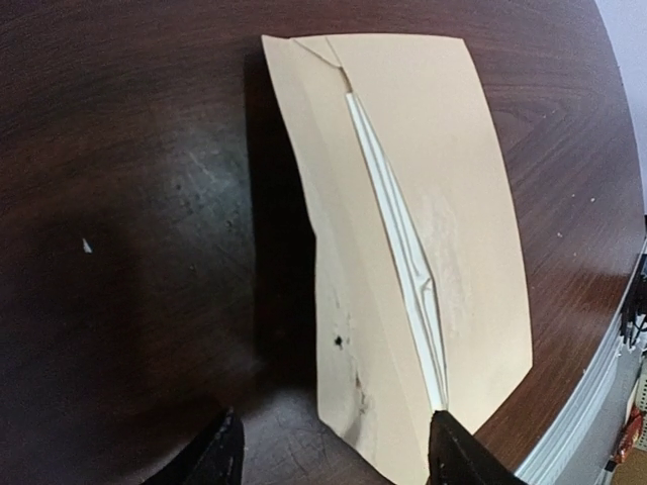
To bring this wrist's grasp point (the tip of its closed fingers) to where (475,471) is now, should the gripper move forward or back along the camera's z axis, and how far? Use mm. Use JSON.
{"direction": "back", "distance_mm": 35}

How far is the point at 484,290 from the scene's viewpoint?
16.9 centimetres

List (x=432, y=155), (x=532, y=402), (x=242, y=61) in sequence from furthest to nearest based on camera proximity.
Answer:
(x=532, y=402)
(x=432, y=155)
(x=242, y=61)

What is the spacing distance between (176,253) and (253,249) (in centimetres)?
2.5

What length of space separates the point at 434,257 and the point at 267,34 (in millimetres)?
114

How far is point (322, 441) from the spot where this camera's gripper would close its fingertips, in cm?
4.1

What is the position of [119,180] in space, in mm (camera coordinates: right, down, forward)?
(-63, -22, 87)

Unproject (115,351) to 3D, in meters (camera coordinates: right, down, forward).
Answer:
(-0.067, 0.030, 0.088)

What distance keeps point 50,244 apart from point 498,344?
0.22m

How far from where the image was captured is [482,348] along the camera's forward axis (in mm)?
171

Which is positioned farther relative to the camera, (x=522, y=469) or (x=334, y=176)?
(x=522, y=469)

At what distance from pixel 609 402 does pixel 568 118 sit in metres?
0.45

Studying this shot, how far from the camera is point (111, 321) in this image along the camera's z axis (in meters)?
0.09

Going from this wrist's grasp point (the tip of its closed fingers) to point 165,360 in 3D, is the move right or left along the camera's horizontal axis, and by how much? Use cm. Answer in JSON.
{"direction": "left", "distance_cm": 5.4}

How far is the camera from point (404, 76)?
13.6 cm

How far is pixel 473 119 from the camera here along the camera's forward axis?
0.16 m

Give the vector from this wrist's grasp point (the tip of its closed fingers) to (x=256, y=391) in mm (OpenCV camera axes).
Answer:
(-28, -4, 18)

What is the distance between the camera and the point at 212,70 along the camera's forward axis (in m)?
0.10

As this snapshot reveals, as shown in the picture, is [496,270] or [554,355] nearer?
[496,270]

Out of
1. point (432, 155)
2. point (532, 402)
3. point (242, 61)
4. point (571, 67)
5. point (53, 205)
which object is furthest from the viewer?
point (571, 67)

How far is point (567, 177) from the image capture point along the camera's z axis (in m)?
0.23

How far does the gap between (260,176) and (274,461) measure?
107 millimetres

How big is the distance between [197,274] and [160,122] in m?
0.05

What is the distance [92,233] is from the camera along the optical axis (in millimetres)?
83

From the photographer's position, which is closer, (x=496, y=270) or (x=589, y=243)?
(x=496, y=270)

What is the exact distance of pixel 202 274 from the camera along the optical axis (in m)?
0.10

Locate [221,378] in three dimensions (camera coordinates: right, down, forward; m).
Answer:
(-0.037, 0.042, 0.105)
